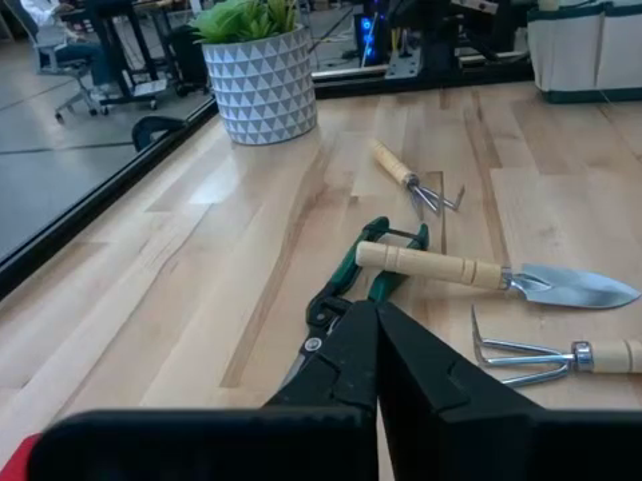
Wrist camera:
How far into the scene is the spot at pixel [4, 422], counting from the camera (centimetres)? The spot at pixel [4, 422] sits about 25.9cm away.
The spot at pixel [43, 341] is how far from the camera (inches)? About 12.4in.
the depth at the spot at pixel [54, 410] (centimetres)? 26.0cm or so.
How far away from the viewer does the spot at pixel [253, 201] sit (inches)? 17.5in.
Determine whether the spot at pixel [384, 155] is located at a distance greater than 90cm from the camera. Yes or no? No
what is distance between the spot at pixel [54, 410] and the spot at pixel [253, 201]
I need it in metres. My estimate is 0.250m.
